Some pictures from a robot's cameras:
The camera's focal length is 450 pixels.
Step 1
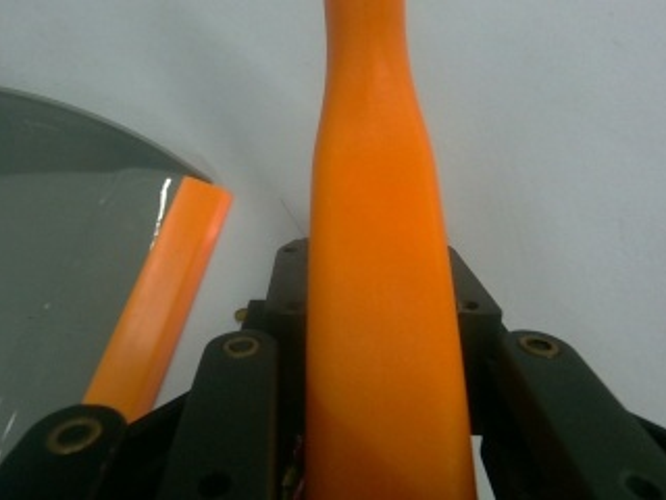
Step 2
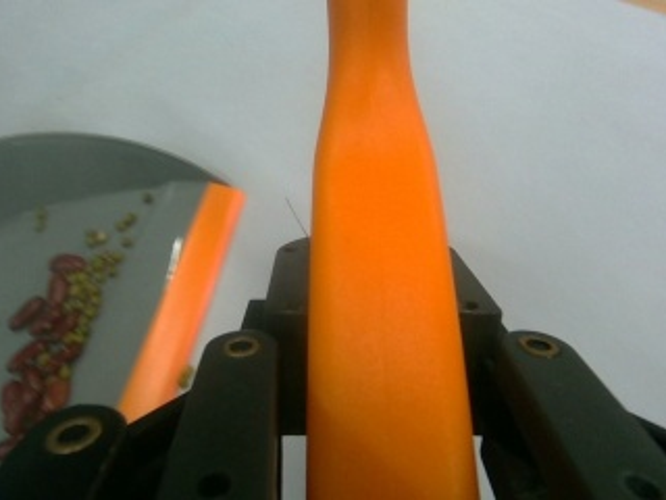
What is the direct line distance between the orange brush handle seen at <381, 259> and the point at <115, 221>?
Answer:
177 millimetres.
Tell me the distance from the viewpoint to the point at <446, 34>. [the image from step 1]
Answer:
179 millimetres.
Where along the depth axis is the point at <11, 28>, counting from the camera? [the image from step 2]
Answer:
305 millimetres.
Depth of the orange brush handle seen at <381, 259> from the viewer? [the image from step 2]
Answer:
76 millimetres.
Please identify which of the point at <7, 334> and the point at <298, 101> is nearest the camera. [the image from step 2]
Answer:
The point at <7, 334>.
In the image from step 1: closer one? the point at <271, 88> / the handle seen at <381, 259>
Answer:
The handle seen at <381, 259>.
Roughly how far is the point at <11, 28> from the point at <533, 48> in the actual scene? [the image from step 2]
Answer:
338 millimetres.
